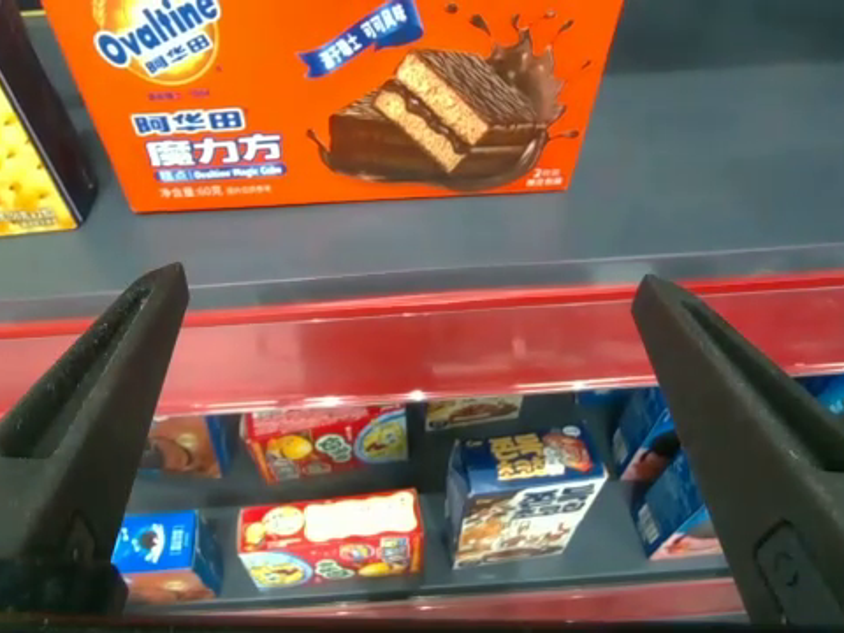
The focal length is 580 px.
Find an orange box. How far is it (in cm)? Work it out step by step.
Position in the image: (349, 97)
Edges: (88, 106), (593, 106)
Size in pixels = 593 - 88 = 505 px
Physical size: about 17.5 cm
Depth = focal length * physical size / size in pixels = 580 * 17.5 / 505 = 20.1 cm
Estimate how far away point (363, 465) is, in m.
0.58
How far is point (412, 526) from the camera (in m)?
0.46
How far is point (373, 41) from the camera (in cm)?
18.4
